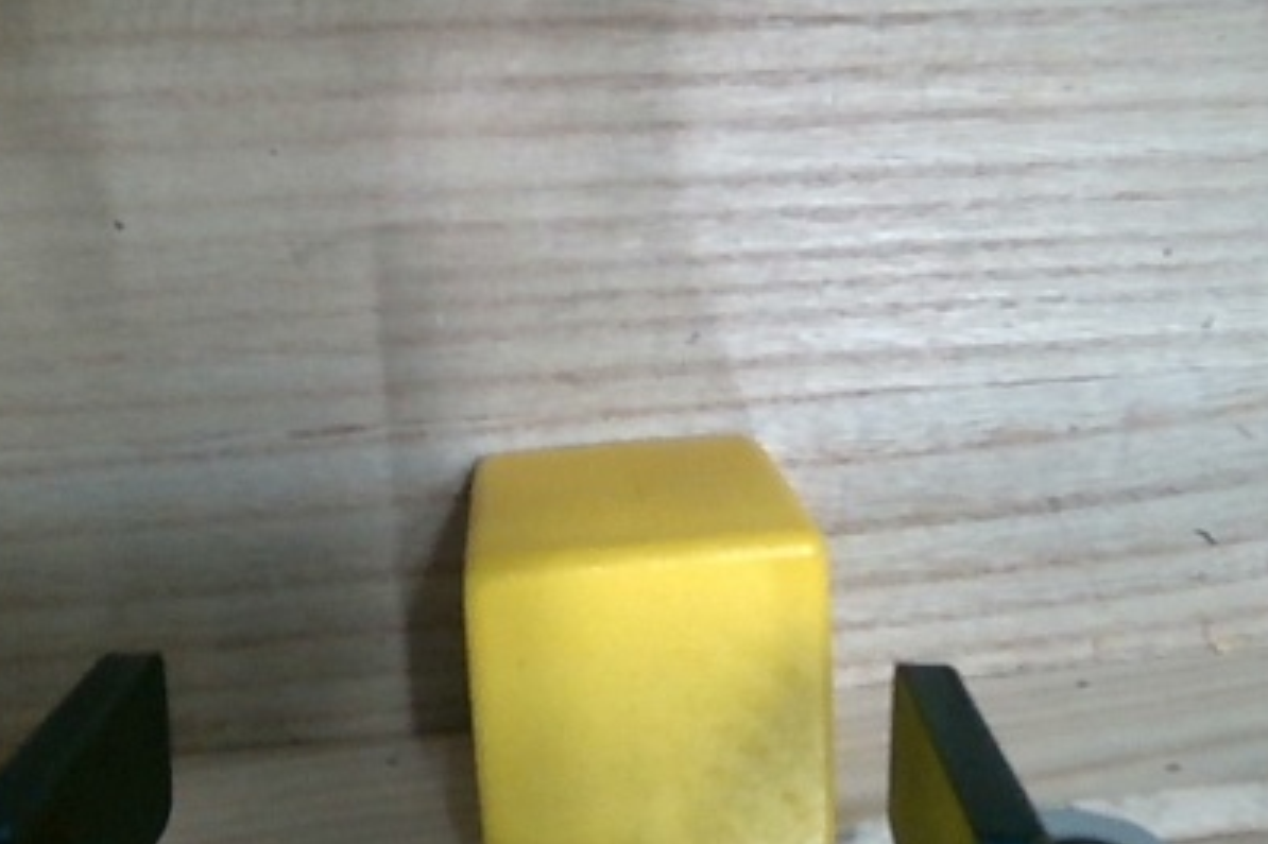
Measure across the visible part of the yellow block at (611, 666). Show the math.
True span ≈ 4.8 cm
Edge pixels: (473, 677), (829, 650)
Span in pixels = sqrt((829 - 473)^2 + (677 - 650)^2) = 357 px
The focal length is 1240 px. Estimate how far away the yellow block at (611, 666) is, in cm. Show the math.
Depth = focal length * true span / span in pixels = 1240 * 4.8 / 357 = 16.7 cm
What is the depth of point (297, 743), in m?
0.21
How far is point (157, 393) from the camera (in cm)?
20.2
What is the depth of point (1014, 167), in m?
0.21
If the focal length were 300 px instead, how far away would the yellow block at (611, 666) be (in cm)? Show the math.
Depth = focal length * true span / span in pixels = 300 * 4.8 / 357 = 4.0 cm
